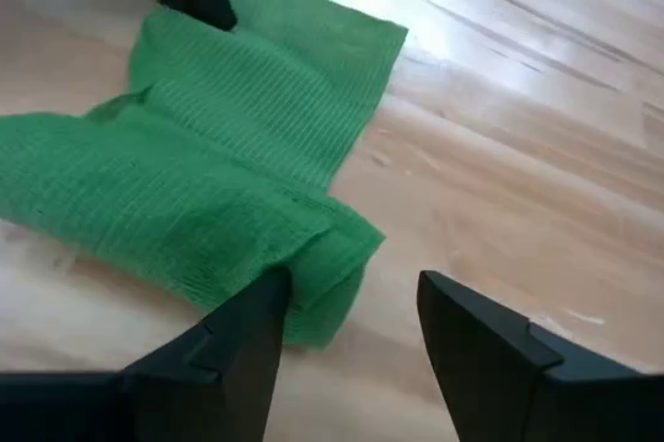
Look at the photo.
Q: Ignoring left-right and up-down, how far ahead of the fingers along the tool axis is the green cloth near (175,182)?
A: 2.1 cm
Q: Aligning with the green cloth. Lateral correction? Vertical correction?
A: 5.4 cm left, then 2.4 cm up
